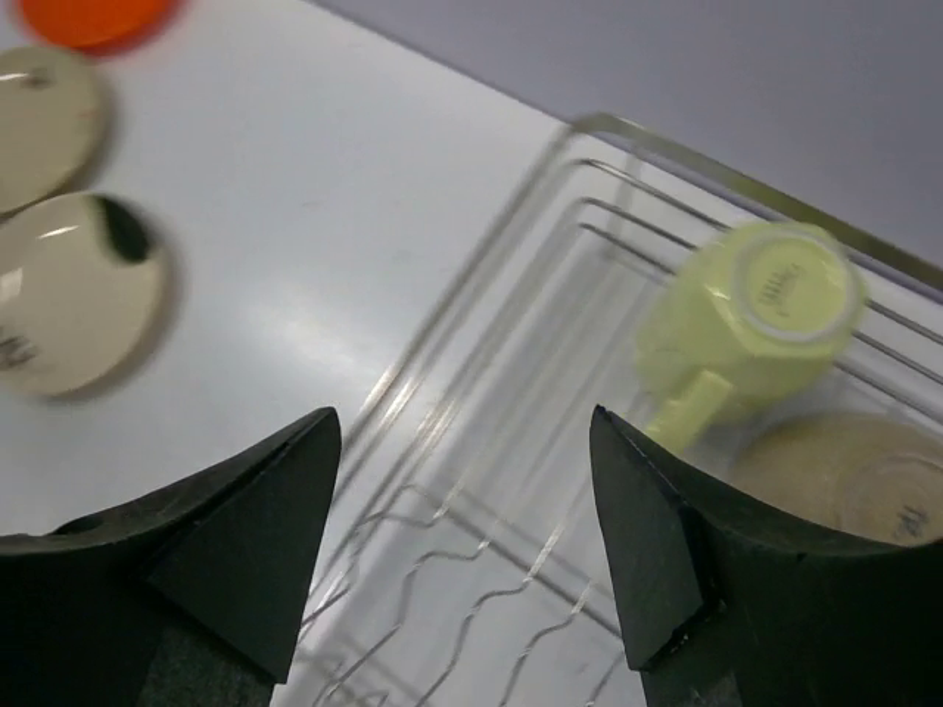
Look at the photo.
**Relative to the pale yellow-green mug, is the camera's pointing error a rightward one?**
no

**Would shoving the beige bowl at (852, 472) leftward bring it closer to the middle of the picture?**
yes

**Would the beige bowl at (852, 472) have to move rightward in the picture to reach its centre?**
no

